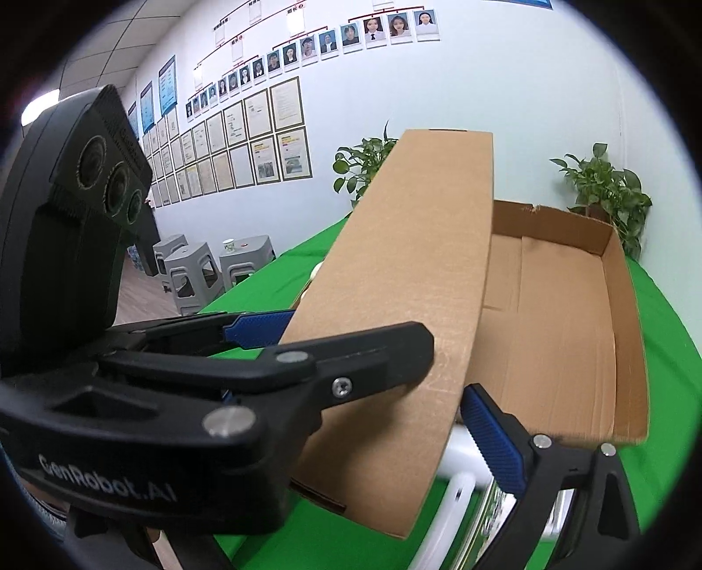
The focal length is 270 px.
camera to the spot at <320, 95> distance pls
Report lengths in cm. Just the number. 112.3
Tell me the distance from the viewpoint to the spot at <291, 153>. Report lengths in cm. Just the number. 138.9
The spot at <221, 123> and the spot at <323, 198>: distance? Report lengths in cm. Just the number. 103.5
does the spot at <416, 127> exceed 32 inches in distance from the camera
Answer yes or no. Yes
